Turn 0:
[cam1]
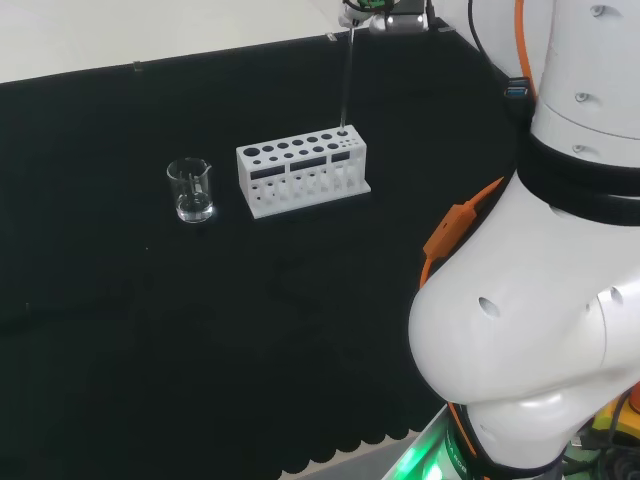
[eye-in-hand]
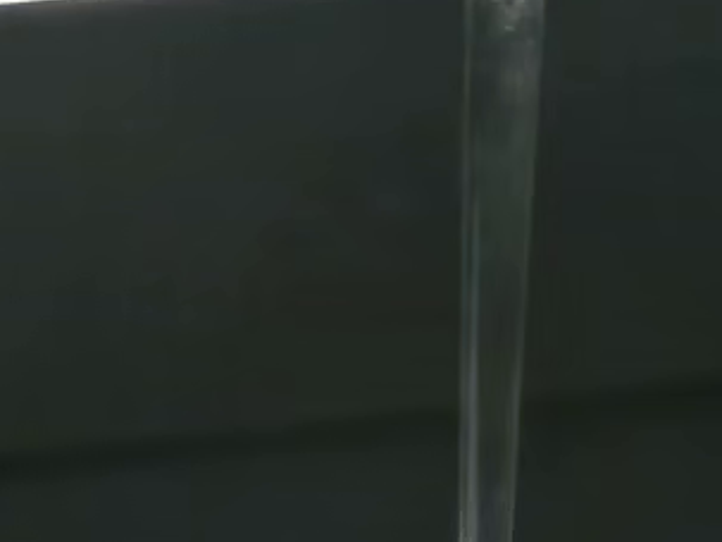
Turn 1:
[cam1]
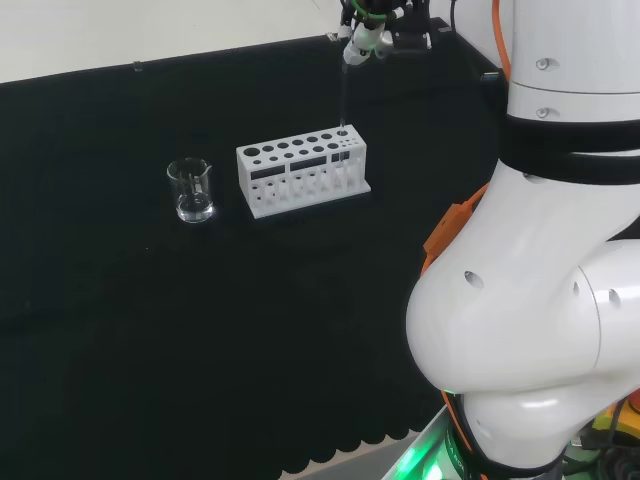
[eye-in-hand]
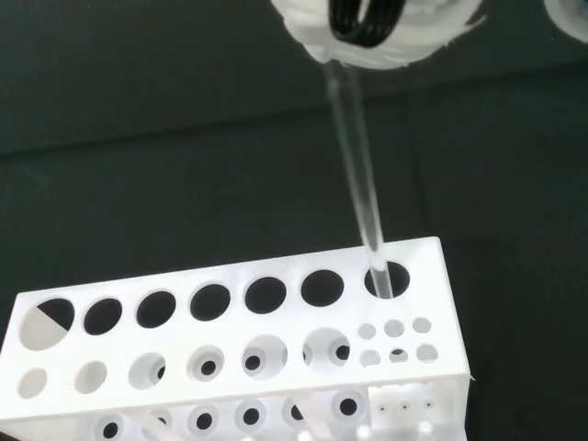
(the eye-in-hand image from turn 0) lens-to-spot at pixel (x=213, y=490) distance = 0.504m.
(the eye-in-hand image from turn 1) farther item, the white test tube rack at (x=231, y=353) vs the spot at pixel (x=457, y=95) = The spot at pixel (x=457, y=95).
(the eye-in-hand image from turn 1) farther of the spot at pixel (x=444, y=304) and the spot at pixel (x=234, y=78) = The spot at pixel (x=234, y=78).
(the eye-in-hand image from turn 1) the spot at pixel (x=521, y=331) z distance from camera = 0.338m.
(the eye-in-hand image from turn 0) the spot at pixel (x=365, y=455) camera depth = 0.514m.
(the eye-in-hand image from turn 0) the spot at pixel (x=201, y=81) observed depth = 0.722m.
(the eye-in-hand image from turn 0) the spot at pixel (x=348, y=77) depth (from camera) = 0.717m.
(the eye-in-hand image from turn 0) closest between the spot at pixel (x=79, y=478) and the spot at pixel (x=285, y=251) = The spot at pixel (x=79, y=478).
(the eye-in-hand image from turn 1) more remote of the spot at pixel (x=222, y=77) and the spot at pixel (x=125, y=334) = The spot at pixel (x=222, y=77).
